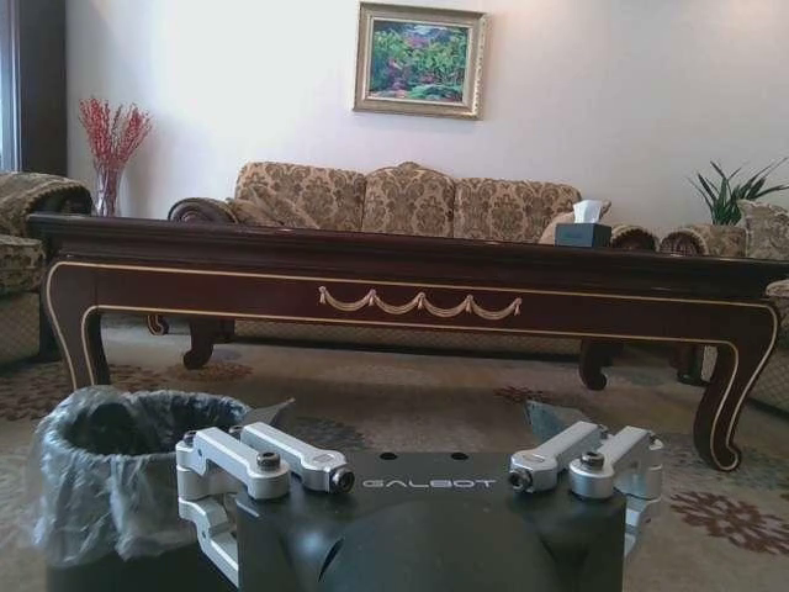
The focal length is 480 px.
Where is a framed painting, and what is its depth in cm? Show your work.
Location: (421, 54)
Edges: (358, 56), (482, 65)
Span in pixels = √((482 − 358)² + (65 − 56)²) = 124 px
Actual span ≈ 78.0 cm
Distance from the camera = focal length × actual span / span in pixels = 480 × 78.0 / 124 = 301.9 cm
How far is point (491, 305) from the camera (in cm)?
108.5
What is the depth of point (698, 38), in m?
3.05
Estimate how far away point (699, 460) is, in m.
1.19
